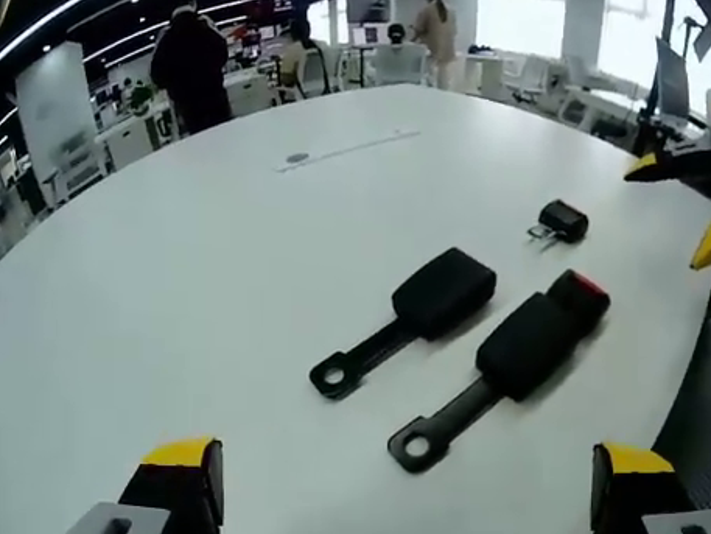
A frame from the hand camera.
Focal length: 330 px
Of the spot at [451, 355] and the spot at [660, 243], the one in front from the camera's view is the spot at [451, 355].
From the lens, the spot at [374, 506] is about 15.5 cm away.
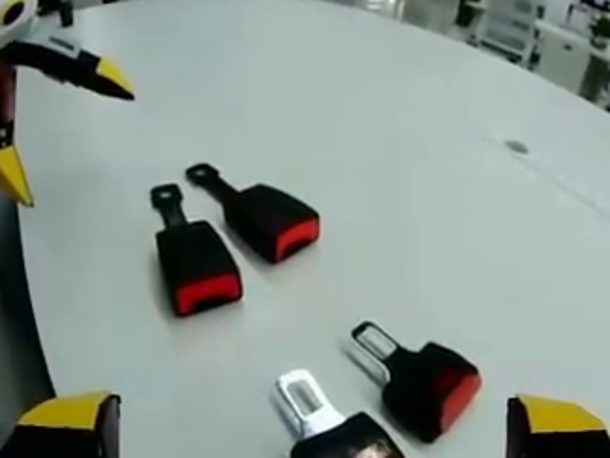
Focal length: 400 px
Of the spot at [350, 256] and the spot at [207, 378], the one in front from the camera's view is the spot at [207, 378].
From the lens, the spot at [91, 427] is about 8.7 cm away.
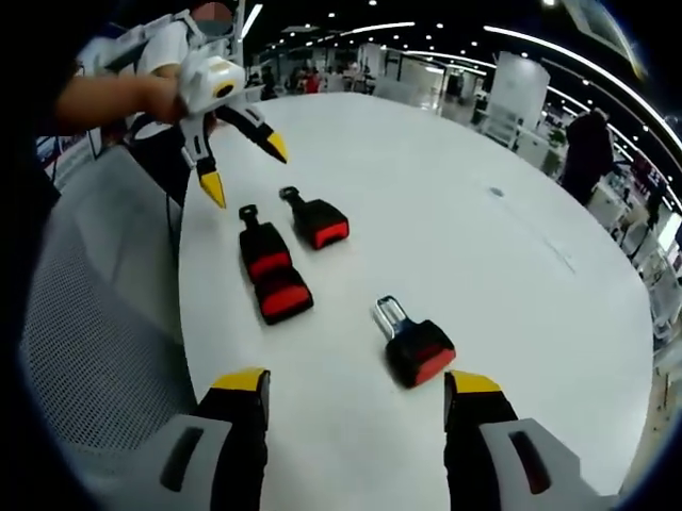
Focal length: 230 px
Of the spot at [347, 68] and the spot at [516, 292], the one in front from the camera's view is the spot at [516, 292].
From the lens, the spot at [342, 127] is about 65.8 cm away.
